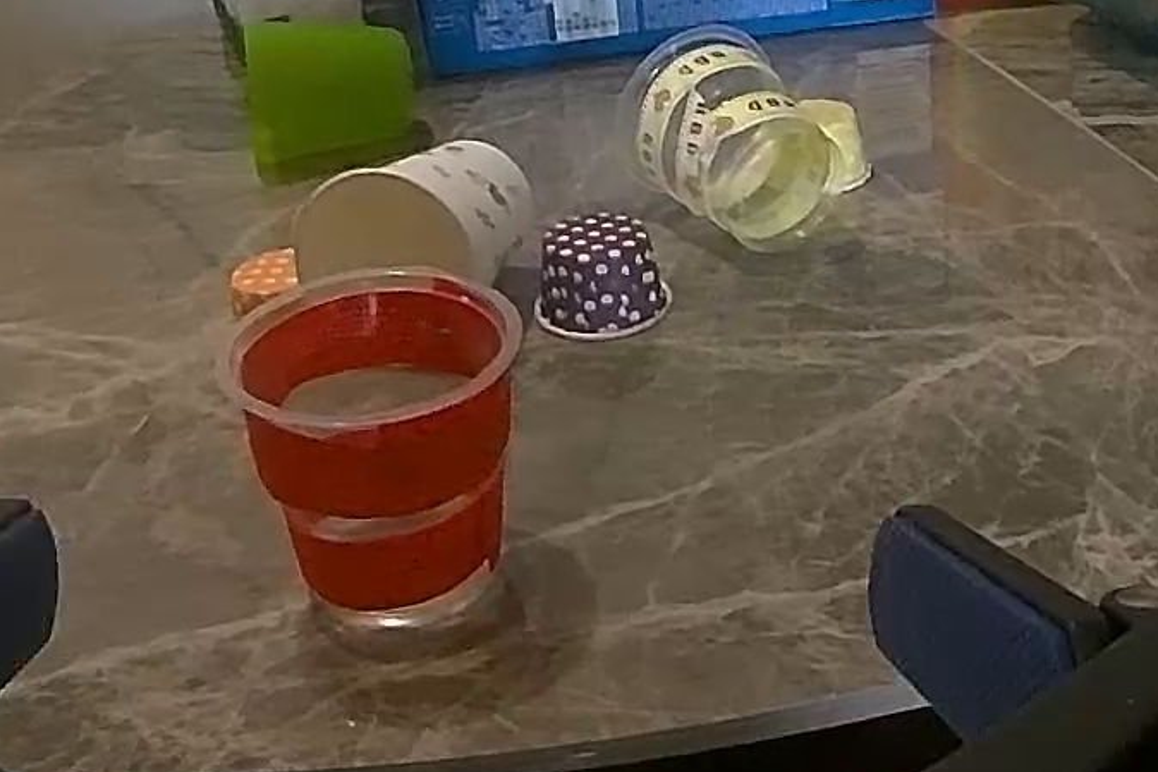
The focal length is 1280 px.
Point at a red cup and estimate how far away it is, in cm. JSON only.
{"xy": [390, 502], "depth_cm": 30.1}
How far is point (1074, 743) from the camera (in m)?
0.07
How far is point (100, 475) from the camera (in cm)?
41.4
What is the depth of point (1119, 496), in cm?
32.3
